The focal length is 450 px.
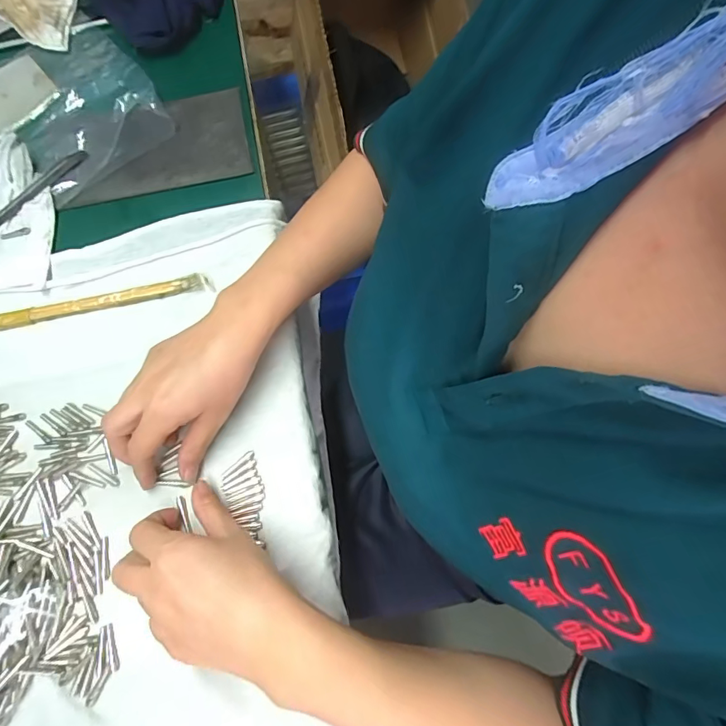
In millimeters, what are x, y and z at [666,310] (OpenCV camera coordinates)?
(105, -19, 171)

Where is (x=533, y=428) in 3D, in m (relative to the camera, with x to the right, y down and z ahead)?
(0.074, 0.028, 0.212)

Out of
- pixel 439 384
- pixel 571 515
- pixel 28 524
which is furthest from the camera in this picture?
pixel 28 524

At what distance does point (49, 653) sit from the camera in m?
0.297

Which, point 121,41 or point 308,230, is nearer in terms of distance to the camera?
point 308,230

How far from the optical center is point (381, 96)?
70.8 cm

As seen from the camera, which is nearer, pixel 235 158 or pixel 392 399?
pixel 392 399

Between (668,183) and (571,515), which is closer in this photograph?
(668,183)

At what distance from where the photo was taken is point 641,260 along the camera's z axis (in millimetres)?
175

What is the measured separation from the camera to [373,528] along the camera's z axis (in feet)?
1.449

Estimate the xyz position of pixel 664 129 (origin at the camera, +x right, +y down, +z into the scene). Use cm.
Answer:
(9.9, -7.9, 15.8)

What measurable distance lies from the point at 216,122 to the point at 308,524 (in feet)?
1.287

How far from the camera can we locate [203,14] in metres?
0.468

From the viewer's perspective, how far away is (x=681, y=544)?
0.603ft

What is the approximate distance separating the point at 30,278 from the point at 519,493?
1.388ft

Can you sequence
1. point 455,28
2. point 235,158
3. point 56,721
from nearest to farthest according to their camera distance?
point 56,721
point 235,158
point 455,28

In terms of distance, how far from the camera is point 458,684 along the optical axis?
0.268m

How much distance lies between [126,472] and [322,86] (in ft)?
1.715

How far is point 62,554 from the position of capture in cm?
31.7

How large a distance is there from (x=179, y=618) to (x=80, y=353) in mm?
234

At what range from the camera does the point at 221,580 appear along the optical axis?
254 mm

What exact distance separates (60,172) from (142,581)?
1.261 feet
